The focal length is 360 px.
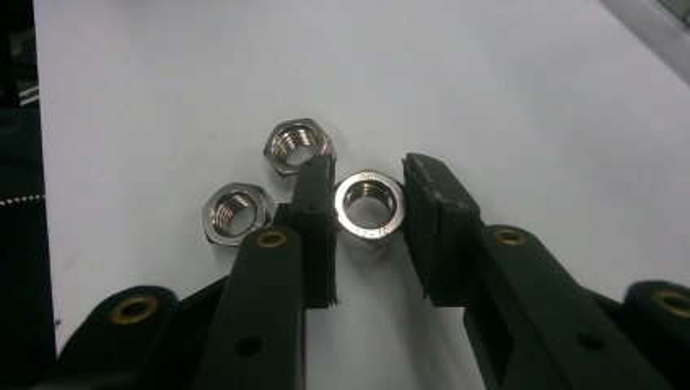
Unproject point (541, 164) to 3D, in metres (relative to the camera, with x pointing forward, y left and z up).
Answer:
(0.115, -0.064, 0.010)

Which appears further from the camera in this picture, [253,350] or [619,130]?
[619,130]

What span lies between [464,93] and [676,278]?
8.4cm

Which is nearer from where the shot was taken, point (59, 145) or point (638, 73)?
point (638, 73)

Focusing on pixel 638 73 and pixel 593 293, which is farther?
pixel 638 73

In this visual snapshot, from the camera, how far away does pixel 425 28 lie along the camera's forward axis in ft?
0.47

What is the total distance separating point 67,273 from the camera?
0.401 ft

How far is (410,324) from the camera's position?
0.10 meters

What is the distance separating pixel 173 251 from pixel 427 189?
0.09 meters

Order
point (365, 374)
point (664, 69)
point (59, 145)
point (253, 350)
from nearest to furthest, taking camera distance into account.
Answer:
point (253, 350), point (365, 374), point (664, 69), point (59, 145)

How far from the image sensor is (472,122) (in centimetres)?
12.4

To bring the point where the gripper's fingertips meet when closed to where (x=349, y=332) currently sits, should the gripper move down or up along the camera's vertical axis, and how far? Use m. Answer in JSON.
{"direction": "down", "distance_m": 0.034}

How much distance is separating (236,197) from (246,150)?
2.7 centimetres

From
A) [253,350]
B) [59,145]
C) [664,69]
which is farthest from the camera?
[59,145]

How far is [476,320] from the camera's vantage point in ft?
0.24

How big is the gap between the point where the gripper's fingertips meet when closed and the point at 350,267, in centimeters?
1.8

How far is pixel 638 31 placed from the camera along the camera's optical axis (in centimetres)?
13.0

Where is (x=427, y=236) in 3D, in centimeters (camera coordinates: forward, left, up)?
(8.1, -1.9, -1.0)

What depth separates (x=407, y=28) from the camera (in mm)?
144

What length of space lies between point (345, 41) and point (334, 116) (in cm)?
3.7

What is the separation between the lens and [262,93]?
14.1 cm

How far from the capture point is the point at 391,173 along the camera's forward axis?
4.76 inches

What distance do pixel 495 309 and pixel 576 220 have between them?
60mm

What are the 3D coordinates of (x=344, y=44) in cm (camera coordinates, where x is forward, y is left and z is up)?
(14.5, 0.0, 6.2)

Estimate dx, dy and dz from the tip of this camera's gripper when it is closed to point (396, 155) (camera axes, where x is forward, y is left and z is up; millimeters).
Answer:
(11, -9, 20)

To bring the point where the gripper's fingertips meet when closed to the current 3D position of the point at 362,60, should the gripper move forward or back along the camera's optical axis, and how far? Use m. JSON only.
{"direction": "forward", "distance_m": 0.029}

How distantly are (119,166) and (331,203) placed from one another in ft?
0.33
